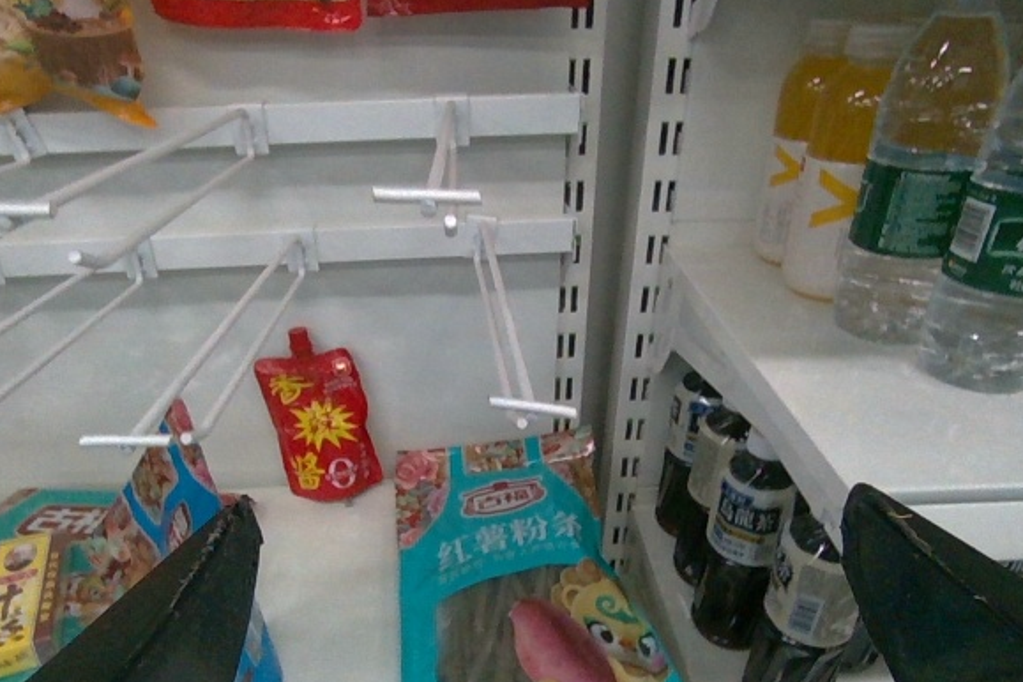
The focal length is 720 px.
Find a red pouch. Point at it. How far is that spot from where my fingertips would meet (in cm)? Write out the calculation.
Where the fingertips would meet: pixel (542, 533), depth ≈ 10.0 cm
Red pouch: pixel (317, 435), depth ≈ 67.3 cm
Ahead = object depth - fingertip depth = 67.3 - 10.0 = 57.3 cm
Right of the fingertips ≈ -16.3 cm
Down from the fingertips ≈ 3.7 cm
Straight-line distance = sqrt(ahead^2 + right^2 + down^2) = sqrt(57.3^2 + (-16.3)^2 + 3.7^2) = 59.7 cm
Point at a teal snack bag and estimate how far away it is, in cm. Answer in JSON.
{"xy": [539, 621], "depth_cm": 50.5}
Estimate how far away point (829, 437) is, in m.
0.37
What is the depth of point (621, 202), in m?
0.64
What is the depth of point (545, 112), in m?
0.54
